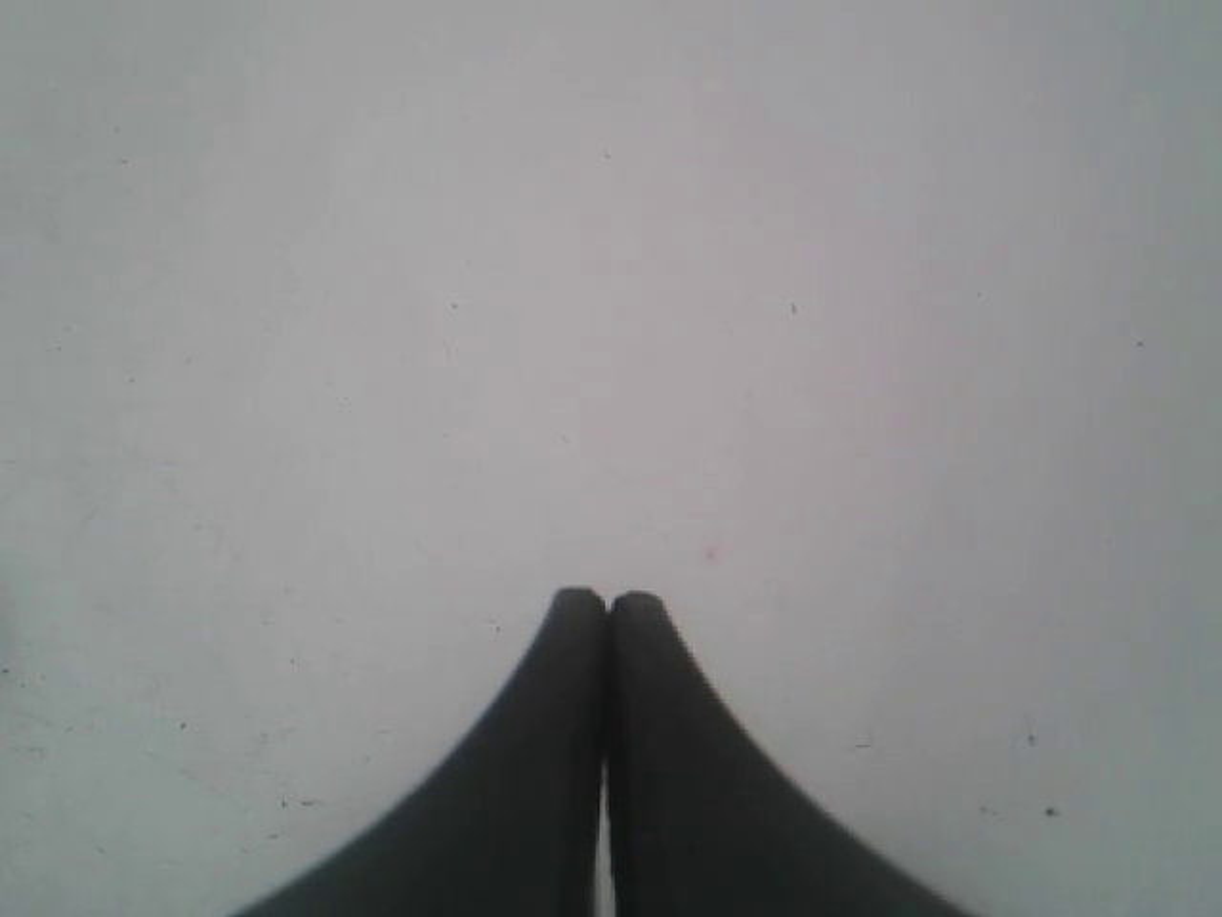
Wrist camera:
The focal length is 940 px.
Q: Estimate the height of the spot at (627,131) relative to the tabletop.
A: 0 millimetres
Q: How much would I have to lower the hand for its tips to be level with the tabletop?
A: 142 millimetres
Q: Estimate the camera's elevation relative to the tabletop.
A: 266 millimetres
